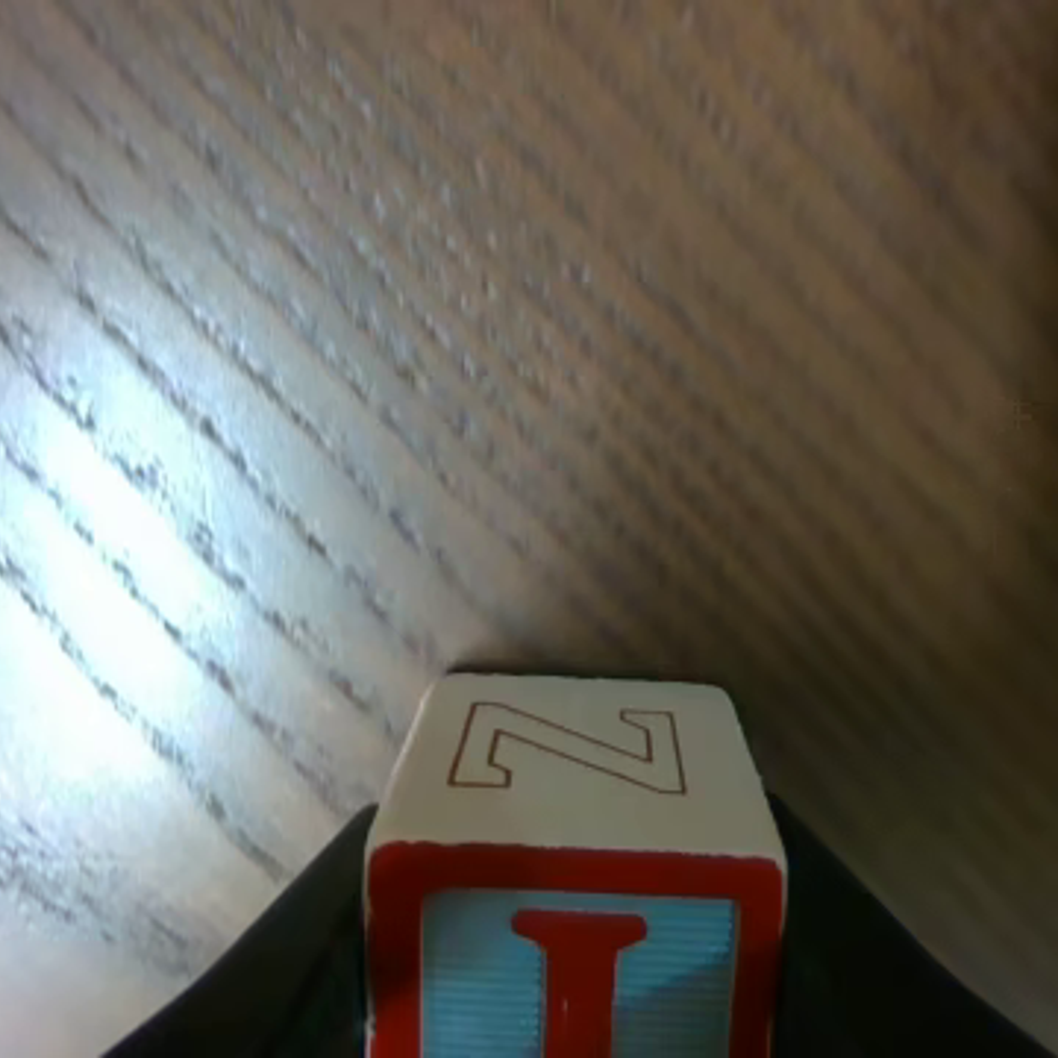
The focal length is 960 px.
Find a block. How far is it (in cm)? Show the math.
Pixel: (574, 868)
Opposite edges: (365, 866), (783, 866)
Size in pixels = 783 - 365 = 418 px
Actual size: about 3.1 cm
Distance from the camera = focal length * actual size / size in pixels = 960 * 3.1 / 418 = 7.1 cm
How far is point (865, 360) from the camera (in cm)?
9.0
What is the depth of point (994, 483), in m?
0.09
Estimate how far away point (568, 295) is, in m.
0.09
